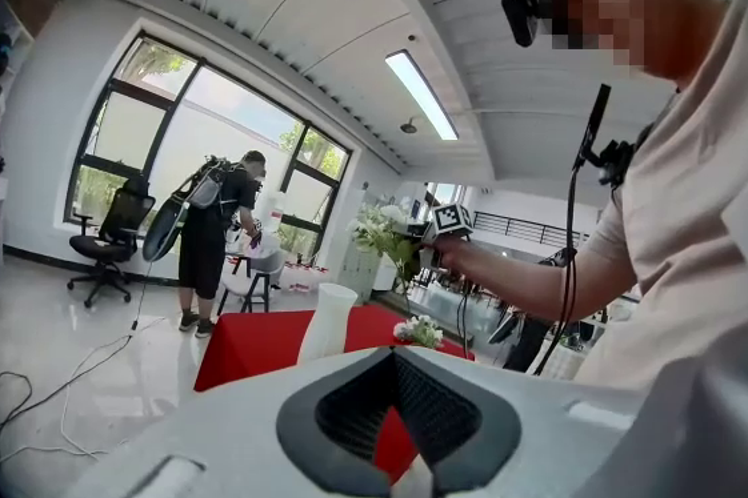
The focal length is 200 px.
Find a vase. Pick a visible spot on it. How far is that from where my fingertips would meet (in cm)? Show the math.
Where the fingertips would meet: pixel (408, 340), depth ≈ 11.0 cm
Vase: pixel (328, 321), depth ≈ 35.7 cm
Ahead = object depth − fingertip depth = 35.7 − 11.0 = 24.7 cm
Right of the fingertips ≈ -13.1 cm
Down from the fingertips ≈ 8.5 cm
Total distance = √(ahead² + right² + down²) = √(24.7² + (-13.1)² + 8.5²) = 29.2 cm
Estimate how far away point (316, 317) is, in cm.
36.2
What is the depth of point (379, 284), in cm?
377.4
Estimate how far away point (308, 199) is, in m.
3.15
